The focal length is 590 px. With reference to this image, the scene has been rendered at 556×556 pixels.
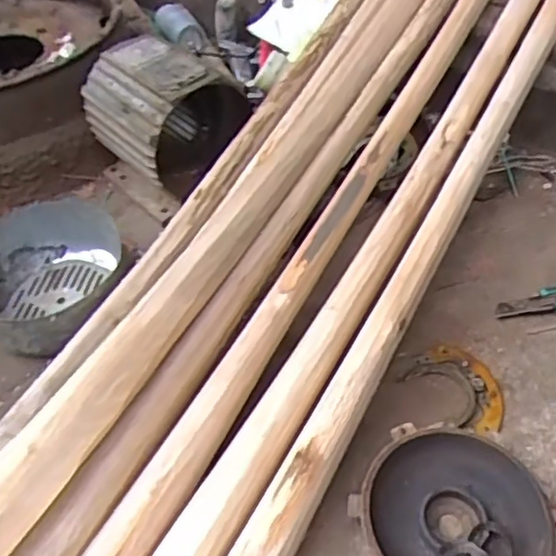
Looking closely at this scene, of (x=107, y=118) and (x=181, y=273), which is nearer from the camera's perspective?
(x=181, y=273)

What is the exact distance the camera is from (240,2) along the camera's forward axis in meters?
1.047

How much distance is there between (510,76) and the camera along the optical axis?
2.265 ft

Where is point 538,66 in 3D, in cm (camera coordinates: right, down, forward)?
(31.8, -25.9, 72.2)

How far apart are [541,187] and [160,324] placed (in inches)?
21.85

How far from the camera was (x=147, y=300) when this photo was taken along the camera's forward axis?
1.726ft

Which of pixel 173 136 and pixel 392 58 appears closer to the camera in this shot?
pixel 392 58

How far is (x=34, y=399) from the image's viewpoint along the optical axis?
21.25 inches

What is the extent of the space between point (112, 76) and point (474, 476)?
0.627 meters

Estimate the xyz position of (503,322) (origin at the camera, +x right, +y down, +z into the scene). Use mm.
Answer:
(244, 49, 639)

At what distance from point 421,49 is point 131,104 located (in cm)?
36.7

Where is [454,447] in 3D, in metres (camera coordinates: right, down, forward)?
(0.156, 0.150, 0.522)

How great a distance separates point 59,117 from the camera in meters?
0.799

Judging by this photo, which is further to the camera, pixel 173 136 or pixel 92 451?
pixel 173 136

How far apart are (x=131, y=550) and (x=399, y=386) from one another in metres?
0.291

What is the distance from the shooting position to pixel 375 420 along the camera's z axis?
563 mm

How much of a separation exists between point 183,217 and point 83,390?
0.785ft

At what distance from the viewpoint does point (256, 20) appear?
0.963 metres

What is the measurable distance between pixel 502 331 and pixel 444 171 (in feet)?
0.614

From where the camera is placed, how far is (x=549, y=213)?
0.751 metres

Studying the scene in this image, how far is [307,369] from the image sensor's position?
1.743 ft

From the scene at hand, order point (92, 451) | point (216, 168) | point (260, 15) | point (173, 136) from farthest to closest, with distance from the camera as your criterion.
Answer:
1. point (260, 15)
2. point (173, 136)
3. point (216, 168)
4. point (92, 451)

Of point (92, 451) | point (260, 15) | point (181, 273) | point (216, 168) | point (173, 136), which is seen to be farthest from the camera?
point (260, 15)
